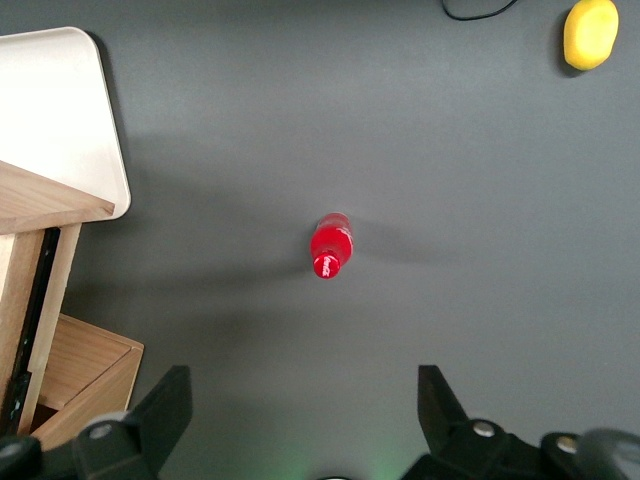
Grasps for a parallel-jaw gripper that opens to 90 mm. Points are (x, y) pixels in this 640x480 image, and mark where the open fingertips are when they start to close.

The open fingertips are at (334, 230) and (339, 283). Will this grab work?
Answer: Yes

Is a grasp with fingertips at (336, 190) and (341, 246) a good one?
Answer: No

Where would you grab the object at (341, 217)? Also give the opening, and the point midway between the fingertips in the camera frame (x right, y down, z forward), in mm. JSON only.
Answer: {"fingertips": [[302, 240], [359, 267]], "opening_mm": 69, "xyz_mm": [7, 15, 422]}

